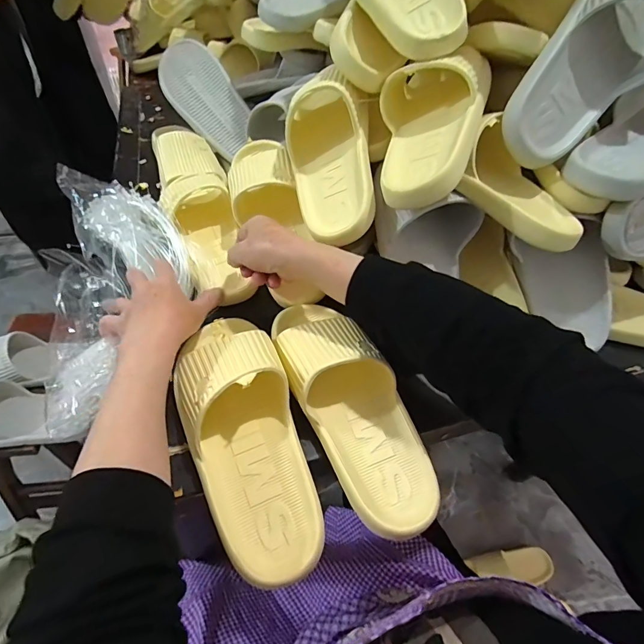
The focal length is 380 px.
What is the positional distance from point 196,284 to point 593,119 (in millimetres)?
479

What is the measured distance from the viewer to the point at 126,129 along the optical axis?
773 millimetres

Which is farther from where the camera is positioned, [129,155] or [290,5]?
[129,155]

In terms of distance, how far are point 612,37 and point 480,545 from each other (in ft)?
4.13

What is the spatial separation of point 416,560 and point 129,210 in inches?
25.26

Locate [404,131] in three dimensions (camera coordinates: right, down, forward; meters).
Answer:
(0.094, -0.218, 0.435)

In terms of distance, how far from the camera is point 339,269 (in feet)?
1.19

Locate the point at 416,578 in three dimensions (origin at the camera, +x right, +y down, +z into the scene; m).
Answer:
(0.128, 0.349, 0.530)

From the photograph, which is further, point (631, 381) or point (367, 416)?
point (367, 416)

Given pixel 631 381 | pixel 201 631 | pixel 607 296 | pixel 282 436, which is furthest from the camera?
pixel 201 631

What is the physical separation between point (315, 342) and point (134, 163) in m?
0.56

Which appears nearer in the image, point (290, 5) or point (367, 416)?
point (367, 416)

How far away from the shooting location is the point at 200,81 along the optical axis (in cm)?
66.1

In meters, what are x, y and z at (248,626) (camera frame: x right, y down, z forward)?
(-0.106, 0.434, 0.556)

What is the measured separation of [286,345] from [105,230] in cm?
31.4

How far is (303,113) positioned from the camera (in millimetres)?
501

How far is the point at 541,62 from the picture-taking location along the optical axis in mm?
385

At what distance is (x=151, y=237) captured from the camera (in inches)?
20.17

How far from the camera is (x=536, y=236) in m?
0.37

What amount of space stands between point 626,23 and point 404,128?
10.18 inches

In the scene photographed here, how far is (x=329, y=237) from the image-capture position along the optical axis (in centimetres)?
41.4

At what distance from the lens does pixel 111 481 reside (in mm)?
252

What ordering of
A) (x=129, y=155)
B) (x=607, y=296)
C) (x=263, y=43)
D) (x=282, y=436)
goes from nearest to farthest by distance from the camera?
(x=282, y=436), (x=607, y=296), (x=263, y=43), (x=129, y=155)
